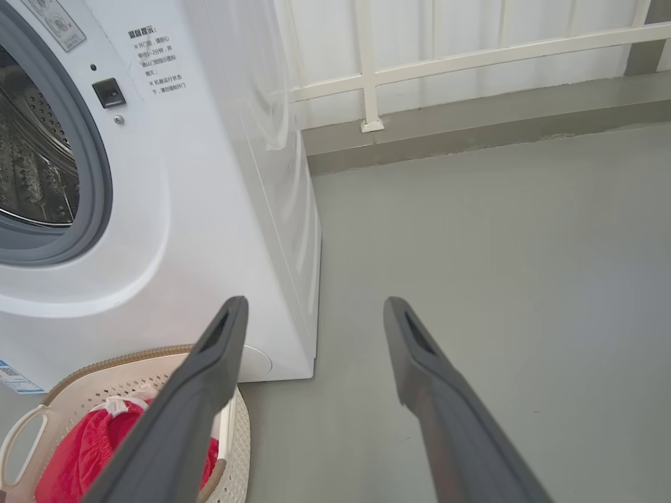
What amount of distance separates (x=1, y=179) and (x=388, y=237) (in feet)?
2.37

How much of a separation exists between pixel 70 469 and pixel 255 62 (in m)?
0.49

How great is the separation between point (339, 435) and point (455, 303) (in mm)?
288

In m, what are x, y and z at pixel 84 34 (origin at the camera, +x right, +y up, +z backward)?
(-0.190, 0.166, -0.237)

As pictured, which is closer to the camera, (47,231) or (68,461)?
(68,461)

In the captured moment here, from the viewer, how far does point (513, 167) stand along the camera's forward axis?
33.87 inches

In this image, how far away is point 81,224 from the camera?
33.9cm

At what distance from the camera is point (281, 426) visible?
0.49 meters

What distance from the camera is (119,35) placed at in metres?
0.23

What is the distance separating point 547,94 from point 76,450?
127.6 cm

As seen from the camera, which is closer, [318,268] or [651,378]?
[651,378]

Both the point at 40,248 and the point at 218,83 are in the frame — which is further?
the point at 40,248

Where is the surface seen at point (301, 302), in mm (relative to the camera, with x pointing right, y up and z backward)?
(-49, -74, -494)

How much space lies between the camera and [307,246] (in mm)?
589

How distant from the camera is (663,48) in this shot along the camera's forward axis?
0.96 metres

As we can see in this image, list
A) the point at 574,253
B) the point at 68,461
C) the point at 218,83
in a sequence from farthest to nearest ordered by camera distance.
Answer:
the point at 574,253, the point at 68,461, the point at 218,83

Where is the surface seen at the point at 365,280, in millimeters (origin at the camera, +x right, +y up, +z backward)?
(57, -56, -680)

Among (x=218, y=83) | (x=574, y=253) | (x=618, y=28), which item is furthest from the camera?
(x=618, y=28)

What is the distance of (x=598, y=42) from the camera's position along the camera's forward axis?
3.076 ft

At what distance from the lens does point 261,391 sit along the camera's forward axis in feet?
1.77

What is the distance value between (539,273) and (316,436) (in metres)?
0.46

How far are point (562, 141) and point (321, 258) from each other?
0.69m

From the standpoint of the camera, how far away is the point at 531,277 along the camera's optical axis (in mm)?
614
